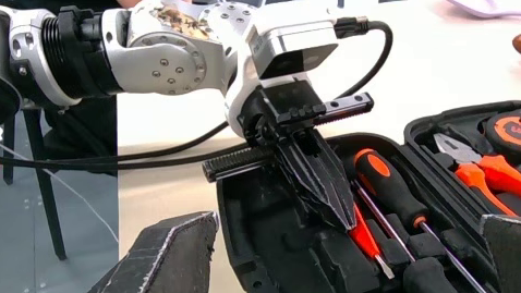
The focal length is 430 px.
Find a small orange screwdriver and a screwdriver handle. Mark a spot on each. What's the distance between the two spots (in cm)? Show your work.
Small orange screwdriver: at (362, 236), depth ≈ 26.2 cm
Screwdriver handle: at (378, 176), depth ≈ 30.4 cm
Gap across the image ≈ 4.2 cm
Depth gap = 30.4 - 26.2 = 4.2 cm
Straight-line distance = sqrt(gap across the image^2 + depth gap^2) = sqrt(4.2^2 + 4.2^2) = 5.9 cm
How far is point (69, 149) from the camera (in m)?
1.042
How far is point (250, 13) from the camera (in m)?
0.306
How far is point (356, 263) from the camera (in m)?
0.245
